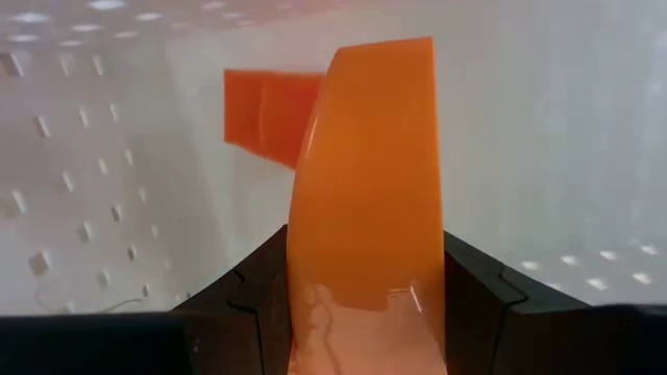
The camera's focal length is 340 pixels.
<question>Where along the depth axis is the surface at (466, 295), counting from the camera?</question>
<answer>That's 3 inches.</answer>
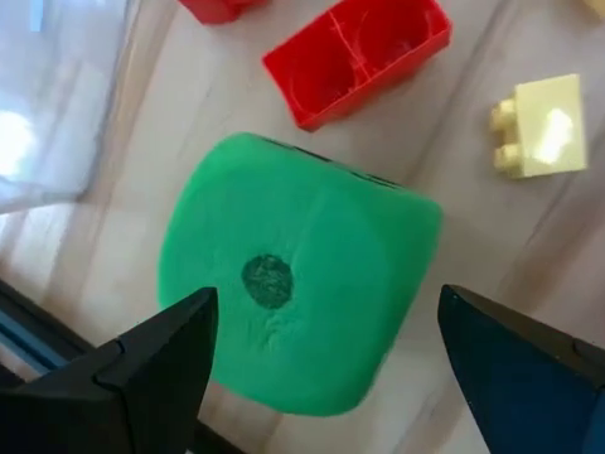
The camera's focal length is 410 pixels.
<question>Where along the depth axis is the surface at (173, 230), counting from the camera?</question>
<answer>That's 5 inches.</answer>
